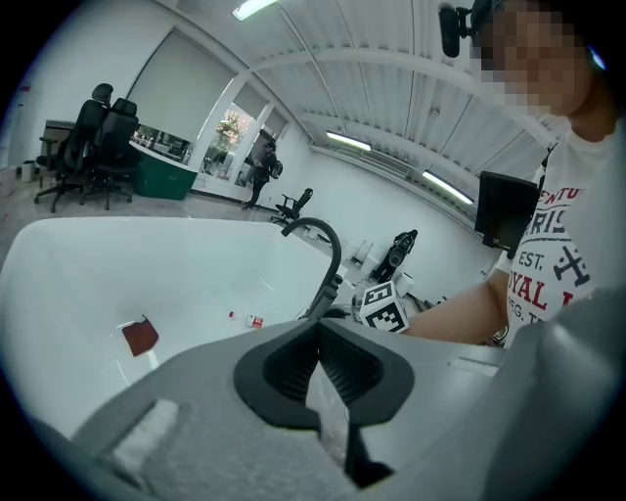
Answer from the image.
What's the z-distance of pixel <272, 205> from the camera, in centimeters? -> 441.2 centimeters
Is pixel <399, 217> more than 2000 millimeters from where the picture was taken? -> yes
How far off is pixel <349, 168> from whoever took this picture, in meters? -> 3.985 meters
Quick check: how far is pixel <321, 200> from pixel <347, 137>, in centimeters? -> 195.2 centimeters
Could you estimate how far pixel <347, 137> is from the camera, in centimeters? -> 275.6 centimeters
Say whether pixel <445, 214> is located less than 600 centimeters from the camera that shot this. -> yes
